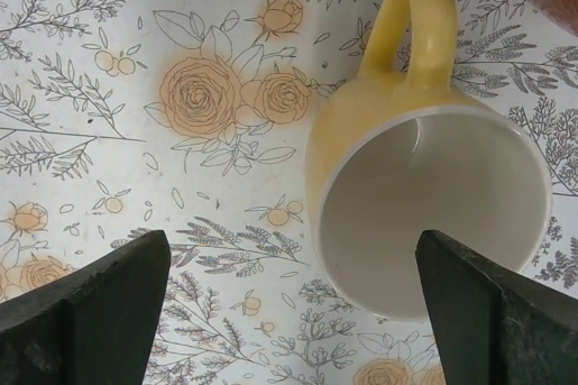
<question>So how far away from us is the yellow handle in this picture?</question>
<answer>It's about 5.7 inches away.</answer>
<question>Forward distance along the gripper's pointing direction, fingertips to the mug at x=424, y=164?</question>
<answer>The mug at x=424, y=164 is 3.4 inches ahead.</answer>
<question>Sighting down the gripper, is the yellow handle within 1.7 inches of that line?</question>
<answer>no</answer>
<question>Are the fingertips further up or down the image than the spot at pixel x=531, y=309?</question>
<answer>The fingertips are further up in the image.</answer>
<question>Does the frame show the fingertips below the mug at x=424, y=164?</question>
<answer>Yes.</answer>
